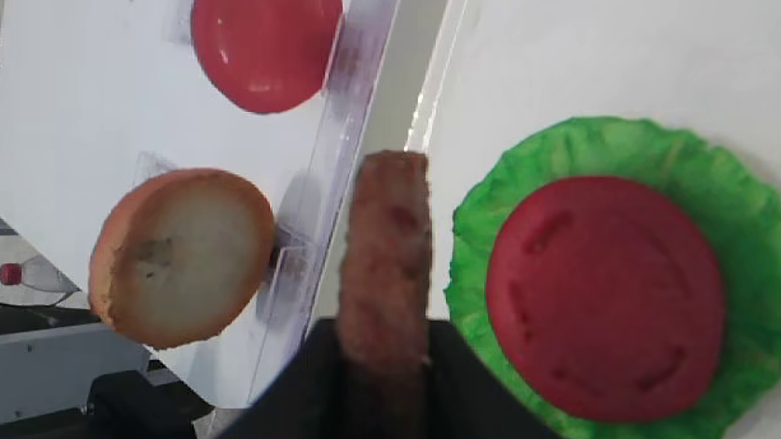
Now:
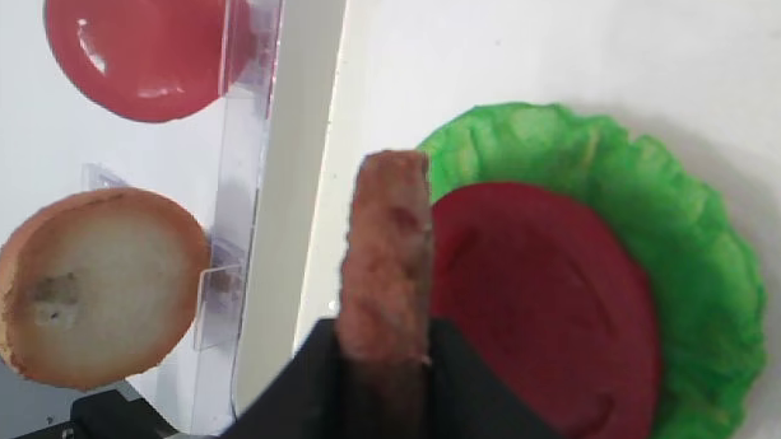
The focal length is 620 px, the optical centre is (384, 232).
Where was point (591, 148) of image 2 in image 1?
[674, 154]
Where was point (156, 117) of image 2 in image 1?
[259, 109]
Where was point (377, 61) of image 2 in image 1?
[467, 77]
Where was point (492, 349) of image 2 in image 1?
[577, 312]
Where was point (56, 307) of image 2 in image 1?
[153, 267]
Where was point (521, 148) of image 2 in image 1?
[610, 152]
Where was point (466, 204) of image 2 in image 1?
[564, 193]
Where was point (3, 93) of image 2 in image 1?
[51, 81]
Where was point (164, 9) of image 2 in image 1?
[286, 16]
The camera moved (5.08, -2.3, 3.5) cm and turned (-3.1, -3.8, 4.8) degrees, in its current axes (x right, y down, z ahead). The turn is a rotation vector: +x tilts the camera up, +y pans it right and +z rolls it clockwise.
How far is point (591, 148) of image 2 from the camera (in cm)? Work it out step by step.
In image 1: (674, 154)
Lens distortion: small
Corrected for the turn = (674, 154) rotated by (3.1, 3.8, -4.8) degrees = (719, 89)
Disparity in x = 719 - 591 = 128 px
Pixels from centre = 719 - 384 = 335 px
Depth = (focal length * move right - pixels from centre * move ahead) / disparity = (620 * 5.08 - 335 * 3.5) / 128 = (3149.6 - 1172.5) / 128 = 1977.1 / 128 = 15.4 cm
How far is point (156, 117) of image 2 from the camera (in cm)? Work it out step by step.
In image 1: (259, 109)
Lens distortion: small
Corrected for the turn = (259, 109) rotated by (3.1, 3.8, -4.8) degrees = (289, 85)
Disparity in x = 289 - 156 = 133 px
Pixels from centre = 289 - 384 = -95 px
Depth = (focal length * move right - pixels from centre * move ahead) / disparity = (620 * 5.08 - (-95) * 3.5) / 133 = (3149.6 - (-332.5)) / 133 = 3482.1 / 133 = 26.2 cm
